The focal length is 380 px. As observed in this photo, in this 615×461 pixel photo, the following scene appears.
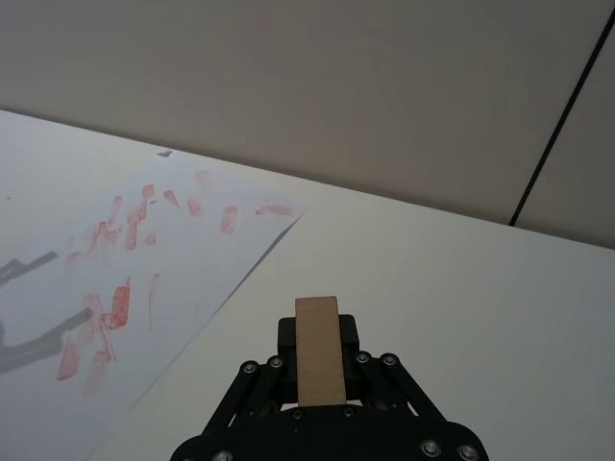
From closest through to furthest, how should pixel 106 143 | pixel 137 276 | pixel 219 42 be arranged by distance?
pixel 137 276 → pixel 219 42 → pixel 106 143

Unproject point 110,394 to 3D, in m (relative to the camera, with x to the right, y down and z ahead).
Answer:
(-0.133, 0.110, 0.250)

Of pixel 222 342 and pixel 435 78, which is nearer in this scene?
pixel 222 342

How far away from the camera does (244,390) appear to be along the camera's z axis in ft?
0.426

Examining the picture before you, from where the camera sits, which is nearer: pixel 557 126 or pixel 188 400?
pixel 188 400

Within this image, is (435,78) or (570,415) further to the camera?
(435,78)

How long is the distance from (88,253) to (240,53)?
0.810ft

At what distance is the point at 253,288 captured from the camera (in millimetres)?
305

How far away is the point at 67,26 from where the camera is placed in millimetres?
440

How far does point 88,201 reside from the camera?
37.9 centimetres

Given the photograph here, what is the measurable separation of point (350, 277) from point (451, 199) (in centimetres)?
16.6

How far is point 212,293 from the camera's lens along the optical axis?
30.3 centimetres

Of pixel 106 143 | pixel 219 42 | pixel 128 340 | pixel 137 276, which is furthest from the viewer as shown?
pixel 106 143

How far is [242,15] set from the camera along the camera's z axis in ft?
1.208

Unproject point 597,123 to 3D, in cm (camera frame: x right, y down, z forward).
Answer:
(24.2, -9.0, 31.4)

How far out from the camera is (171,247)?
13.17 inches

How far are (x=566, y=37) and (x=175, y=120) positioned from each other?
41.0 centimetres

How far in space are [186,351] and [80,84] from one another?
413mm

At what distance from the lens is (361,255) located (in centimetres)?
32.7

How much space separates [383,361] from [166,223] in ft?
0.897

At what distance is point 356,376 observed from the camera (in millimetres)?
141

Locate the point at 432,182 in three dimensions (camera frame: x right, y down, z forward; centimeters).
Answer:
(13.1, -5.1, 40.1)

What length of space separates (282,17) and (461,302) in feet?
0.994
